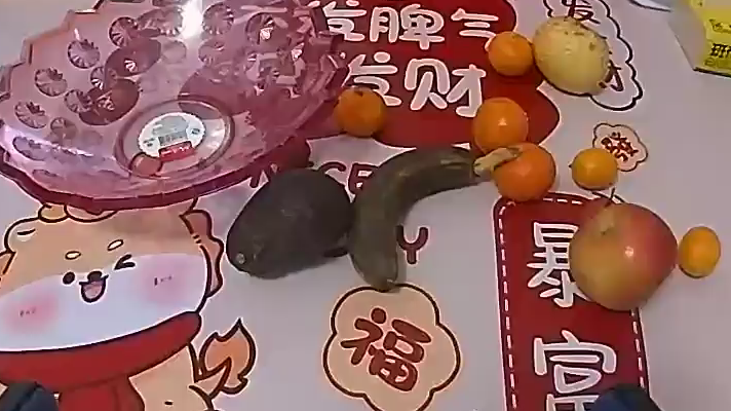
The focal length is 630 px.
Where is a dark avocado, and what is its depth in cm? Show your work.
Pixel: (296, 223)
Opposite edges: (227, 242), (350, 202)
Size in pixels = √((350 - 227)² + (242 - 202)²) = 129 px
Real size ≈ 8.0 cm
Depth = focal length · real size / size in pixels = 630 · 8.0 / 129 = 39.1 cm
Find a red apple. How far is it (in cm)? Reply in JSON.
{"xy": [620, 247], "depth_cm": 34.9}
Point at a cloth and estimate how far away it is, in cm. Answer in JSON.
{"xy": [95, 390], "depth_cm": 35.3}
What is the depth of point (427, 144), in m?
0.484
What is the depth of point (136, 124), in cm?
50.7
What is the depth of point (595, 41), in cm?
48.6
